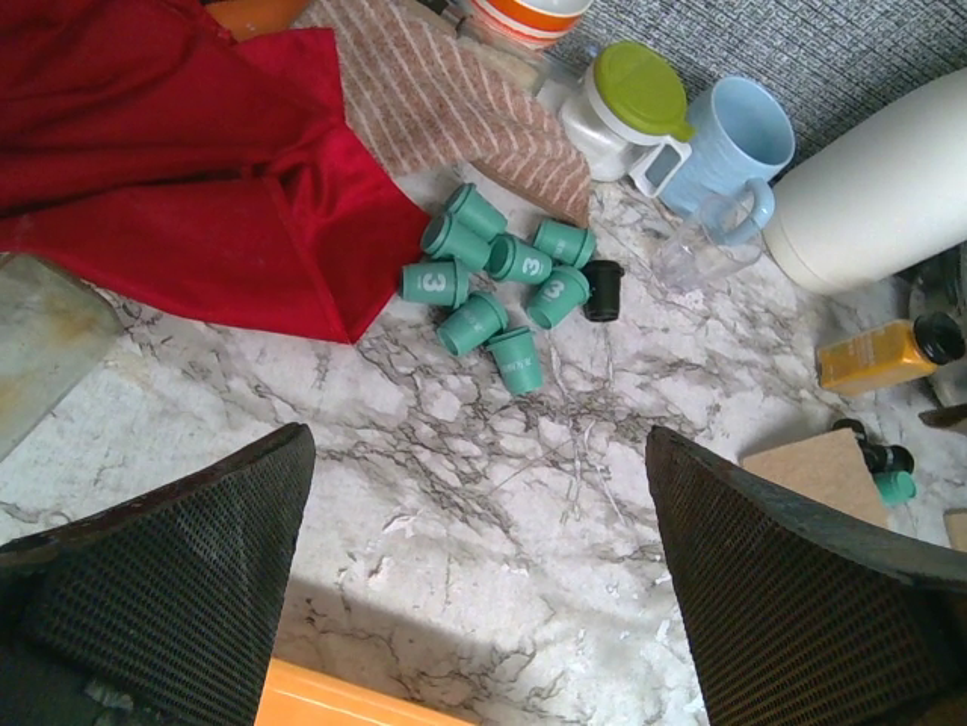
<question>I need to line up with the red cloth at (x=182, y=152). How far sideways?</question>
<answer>Left 176 mm</answer>
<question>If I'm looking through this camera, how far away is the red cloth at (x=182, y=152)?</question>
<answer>About 356 mm</answer>
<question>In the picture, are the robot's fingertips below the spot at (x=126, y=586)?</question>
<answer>No</answer>
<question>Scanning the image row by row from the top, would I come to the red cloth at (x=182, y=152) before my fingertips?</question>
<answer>Yes</answer>
